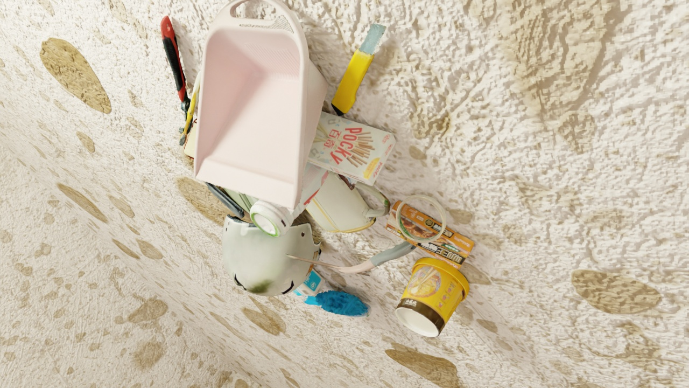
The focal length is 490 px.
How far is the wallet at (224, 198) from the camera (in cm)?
124.4
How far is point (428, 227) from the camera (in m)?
0.87
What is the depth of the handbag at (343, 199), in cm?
92.3
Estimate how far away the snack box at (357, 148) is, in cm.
77.8
